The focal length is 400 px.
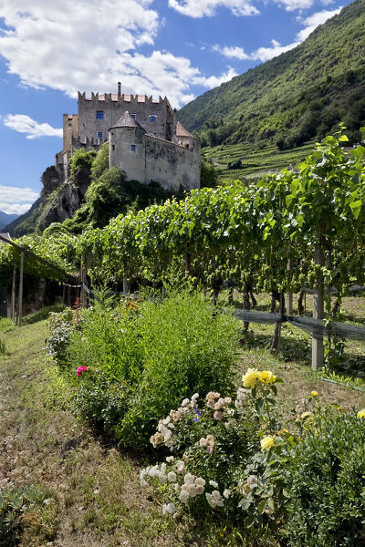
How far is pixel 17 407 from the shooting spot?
19.3ft

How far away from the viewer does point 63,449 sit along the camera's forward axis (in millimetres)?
4316

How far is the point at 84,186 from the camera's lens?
2165 inches

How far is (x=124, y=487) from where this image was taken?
343 cm

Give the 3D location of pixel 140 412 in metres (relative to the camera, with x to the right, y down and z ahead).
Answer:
(-0.38, 1.27, 3.62)

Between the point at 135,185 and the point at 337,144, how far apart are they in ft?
156

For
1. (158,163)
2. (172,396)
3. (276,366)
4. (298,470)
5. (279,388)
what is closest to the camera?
(298,470)

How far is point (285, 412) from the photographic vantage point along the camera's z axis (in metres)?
3.99

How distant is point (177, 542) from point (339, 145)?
17.3 feet

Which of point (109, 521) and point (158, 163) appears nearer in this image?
point (109, 521)

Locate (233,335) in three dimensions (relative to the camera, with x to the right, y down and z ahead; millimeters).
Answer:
(506, 624, 3951)

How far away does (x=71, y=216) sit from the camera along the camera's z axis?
5306cm

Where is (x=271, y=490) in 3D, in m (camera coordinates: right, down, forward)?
(0.54, 1.31, 2.39)

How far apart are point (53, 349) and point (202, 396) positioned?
409 cm

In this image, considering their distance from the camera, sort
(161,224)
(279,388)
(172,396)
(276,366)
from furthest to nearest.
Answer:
1. (161,224)
2. (276,366)
3. (279,388)
4. (172,396)

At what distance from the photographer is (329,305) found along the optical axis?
6.00m

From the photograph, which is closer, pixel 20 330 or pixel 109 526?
pixel 109 526

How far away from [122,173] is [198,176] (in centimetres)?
1314

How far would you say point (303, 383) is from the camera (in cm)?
512

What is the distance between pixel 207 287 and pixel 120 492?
568cm

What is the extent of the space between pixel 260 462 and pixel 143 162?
173 feet

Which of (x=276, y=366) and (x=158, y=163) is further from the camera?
(x=158, y=163)

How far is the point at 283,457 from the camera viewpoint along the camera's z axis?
246 centimetres
